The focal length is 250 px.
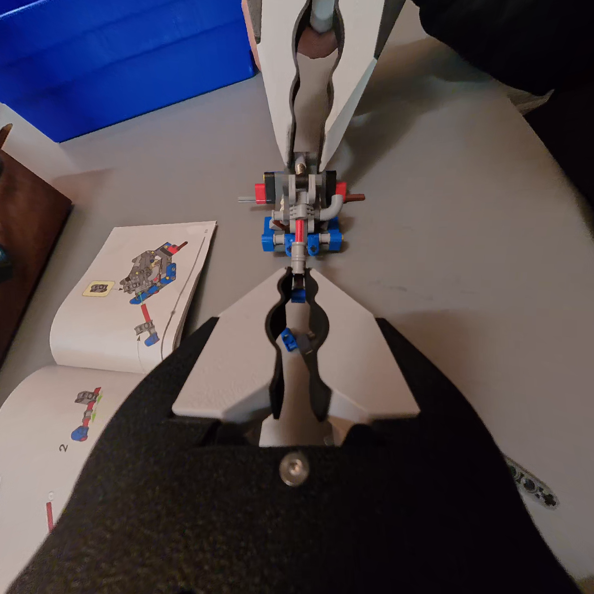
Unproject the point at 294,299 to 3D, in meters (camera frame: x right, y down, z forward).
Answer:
(-0.001, 0.001, 0.140)

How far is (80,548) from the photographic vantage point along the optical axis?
0.134ft

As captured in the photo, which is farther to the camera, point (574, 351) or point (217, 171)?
point (217, 171)

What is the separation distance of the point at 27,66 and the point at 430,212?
1.321 feet

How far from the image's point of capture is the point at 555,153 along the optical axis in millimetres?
190

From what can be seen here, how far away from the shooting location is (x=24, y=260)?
0.216 meters

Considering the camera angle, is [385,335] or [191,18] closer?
[385,335]

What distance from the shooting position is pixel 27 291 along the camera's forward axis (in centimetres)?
21.8

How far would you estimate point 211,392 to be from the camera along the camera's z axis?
0.069 metres

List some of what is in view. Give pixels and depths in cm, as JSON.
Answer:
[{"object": "red axle", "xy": [299, 230], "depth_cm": 14.3}, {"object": "grey table", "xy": [450, 257], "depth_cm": 17.4}, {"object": "grey connector", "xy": [298, 254], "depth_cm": 13.1}]

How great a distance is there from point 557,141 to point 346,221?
16.9 centimetres

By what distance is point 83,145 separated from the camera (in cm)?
30.5

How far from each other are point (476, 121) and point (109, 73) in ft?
1.206

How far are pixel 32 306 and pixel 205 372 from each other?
252 mm

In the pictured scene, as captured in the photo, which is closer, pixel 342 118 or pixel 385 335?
pixel 385 335

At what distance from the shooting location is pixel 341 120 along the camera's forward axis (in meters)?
0.155

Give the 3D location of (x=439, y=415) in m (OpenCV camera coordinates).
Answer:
(0.036, 0.030, 0.064)

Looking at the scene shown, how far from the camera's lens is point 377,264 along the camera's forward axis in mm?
182
